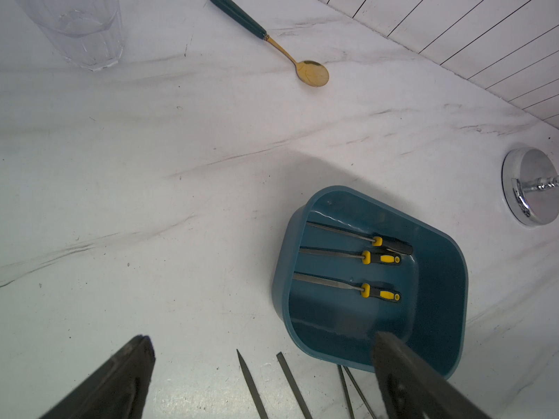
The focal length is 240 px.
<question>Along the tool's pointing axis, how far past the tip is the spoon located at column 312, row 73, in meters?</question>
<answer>0.310 meters</answer>
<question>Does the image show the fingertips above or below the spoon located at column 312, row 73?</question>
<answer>below</answer>
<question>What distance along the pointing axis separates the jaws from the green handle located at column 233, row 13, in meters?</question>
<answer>0.319 meters</answer>
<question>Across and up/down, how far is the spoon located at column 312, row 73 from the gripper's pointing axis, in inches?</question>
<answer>right 3.2 inches; up 3.9 inches</answer>
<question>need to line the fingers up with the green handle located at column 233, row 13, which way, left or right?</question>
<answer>left</answer>
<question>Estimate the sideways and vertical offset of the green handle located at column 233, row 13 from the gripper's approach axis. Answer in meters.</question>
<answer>left 0.028 meters; up 0.164 meters</answer>
